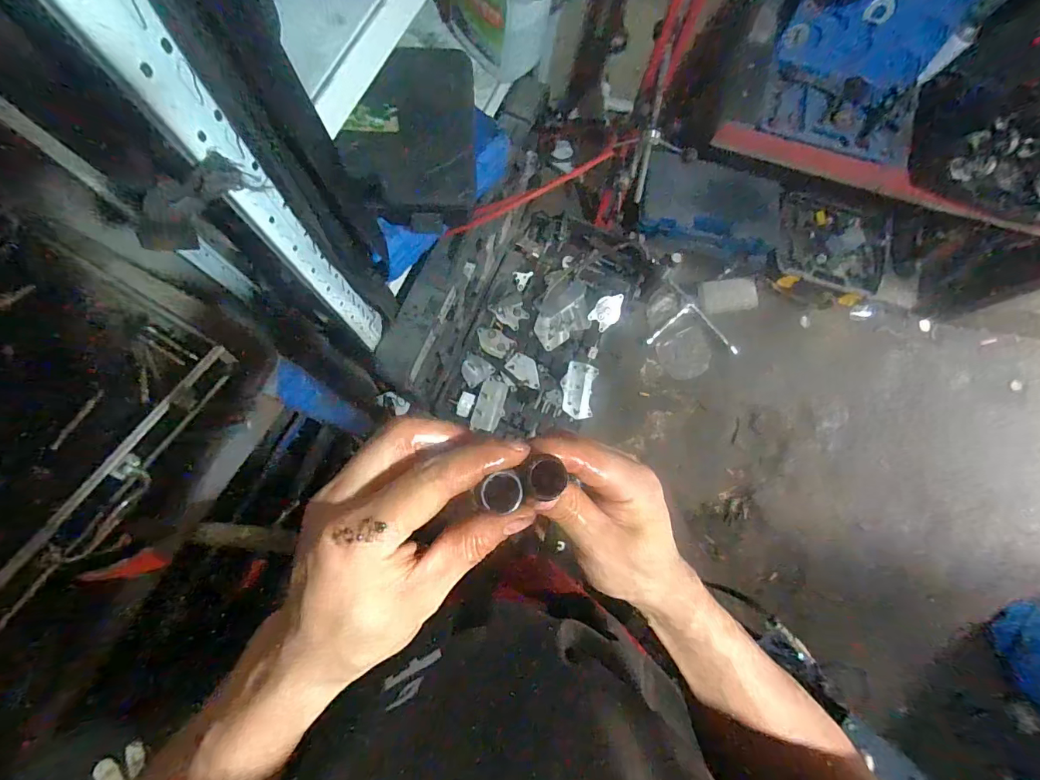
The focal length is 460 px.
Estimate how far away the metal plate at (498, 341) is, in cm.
139.6
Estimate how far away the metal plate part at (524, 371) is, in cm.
138.5
